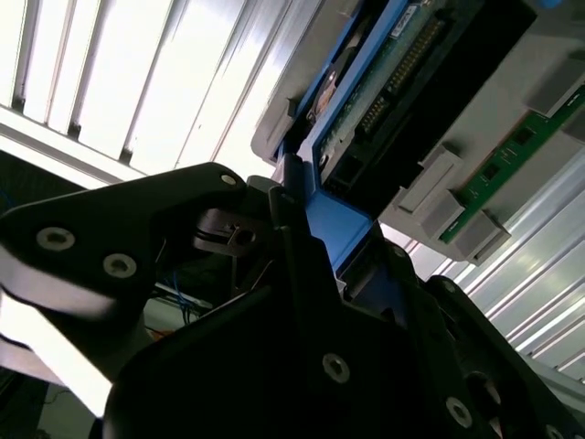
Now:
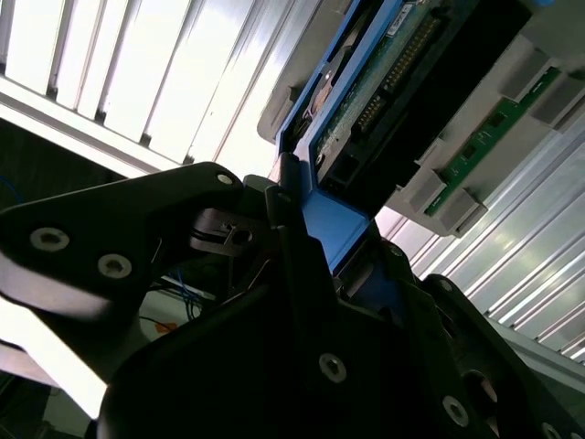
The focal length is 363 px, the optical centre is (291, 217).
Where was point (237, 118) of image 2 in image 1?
[228, 132]
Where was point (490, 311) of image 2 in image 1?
[507, 338]
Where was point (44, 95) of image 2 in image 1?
[9, 107]
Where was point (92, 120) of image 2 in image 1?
[65, 135]
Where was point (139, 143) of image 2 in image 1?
[118, 160]
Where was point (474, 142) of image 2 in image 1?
[497, 160]
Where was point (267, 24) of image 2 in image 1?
[263, 22]
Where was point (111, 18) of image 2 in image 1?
[83, 19]
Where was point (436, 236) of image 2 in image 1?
[449, 260]
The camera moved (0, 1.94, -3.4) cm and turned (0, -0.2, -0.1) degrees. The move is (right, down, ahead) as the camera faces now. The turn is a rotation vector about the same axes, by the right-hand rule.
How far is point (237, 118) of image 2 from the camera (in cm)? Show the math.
Same point in image 1: (228, 132)
Lens distortion: small
Corrected for the turn = (228, 132) rotated by (0, 0.2, 0.1) degrees = (229, 132)
Shift in y = 132 - 118 = 14 px
Pixels from centre = 132 - 217 = -85 px
Depth = (focal length × move down - pixels from centre × move ahead) / shift = (363 × 1.94 - (-85) × (-3.4)) / 14 = (704.22 - 289) / 14 = 415.22 / 14 = 29.7 cm
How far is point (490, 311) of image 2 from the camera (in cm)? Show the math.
Same point in image 1: (507, 338)
Lens distortion: small
Corrected for the turn = (507, 338) rotated by (0, 0.2, 0.1) degrees = (509, 339)
Shift in y = 339 - 311 = 28 px
Pixels from centre = 339 - 217 = 122 px
Depth = (focal length × move down - pixels from centre × move ahead) / shift = (363 × 1.94 - 122 × (-3.4)) / 28 = (704.22 - (-414.8)) / 28 = 1119.02 / 28 = 40.0 cm
